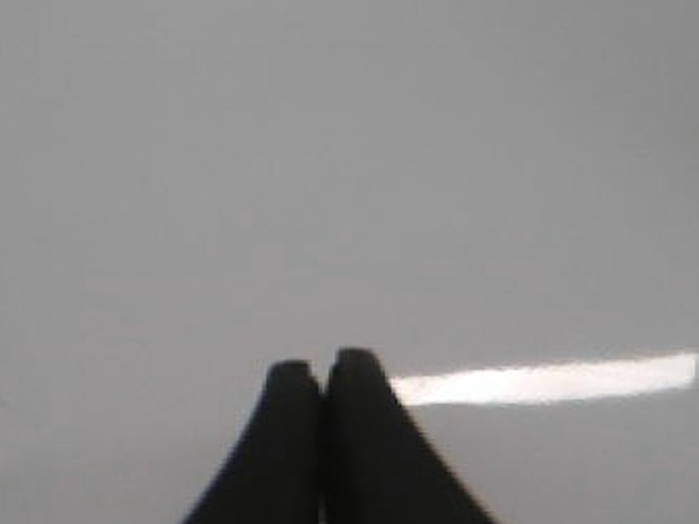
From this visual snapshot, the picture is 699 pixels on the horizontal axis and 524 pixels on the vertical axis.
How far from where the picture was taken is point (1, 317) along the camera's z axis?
286mm

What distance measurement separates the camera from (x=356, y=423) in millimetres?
98

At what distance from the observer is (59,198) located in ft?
0.944

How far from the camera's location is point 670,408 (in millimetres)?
268

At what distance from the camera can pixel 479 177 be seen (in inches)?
10.91

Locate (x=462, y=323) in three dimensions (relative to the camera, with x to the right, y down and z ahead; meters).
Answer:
(0.030, 0.016, 0.274)

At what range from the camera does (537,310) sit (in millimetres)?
273

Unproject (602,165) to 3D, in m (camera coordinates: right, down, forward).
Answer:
(0.068, -0.026, 0.275)

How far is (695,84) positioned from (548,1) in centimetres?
4.6

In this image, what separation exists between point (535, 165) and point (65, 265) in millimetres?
133

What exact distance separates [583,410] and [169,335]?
0.365ft

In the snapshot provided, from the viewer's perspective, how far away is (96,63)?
29.1cm

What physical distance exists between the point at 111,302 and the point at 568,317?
12.4 centimetres

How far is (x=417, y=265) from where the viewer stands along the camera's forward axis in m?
0.276

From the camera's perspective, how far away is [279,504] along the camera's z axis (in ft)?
0.279

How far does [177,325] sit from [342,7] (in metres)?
0.101

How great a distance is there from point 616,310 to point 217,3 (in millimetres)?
140

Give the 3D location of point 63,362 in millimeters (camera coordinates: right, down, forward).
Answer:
(-79, 27, 283)
